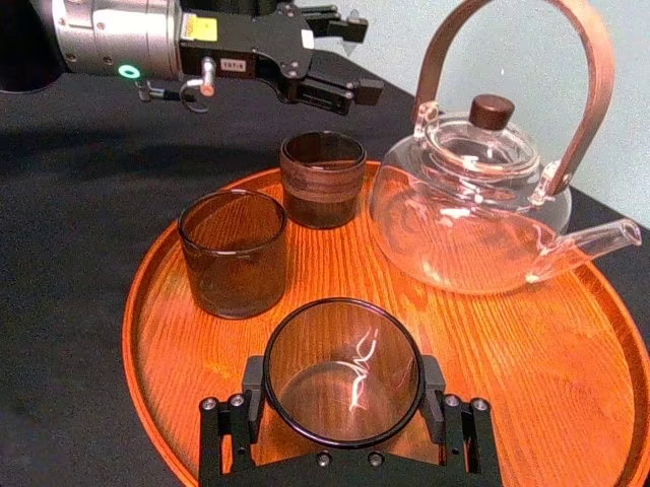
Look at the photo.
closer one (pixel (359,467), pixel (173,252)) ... pixel (359,467)
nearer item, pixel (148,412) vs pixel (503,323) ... pixel (148,412)
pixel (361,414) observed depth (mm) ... 190
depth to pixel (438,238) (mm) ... 269
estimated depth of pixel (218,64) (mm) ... 298
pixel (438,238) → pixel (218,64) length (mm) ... 206
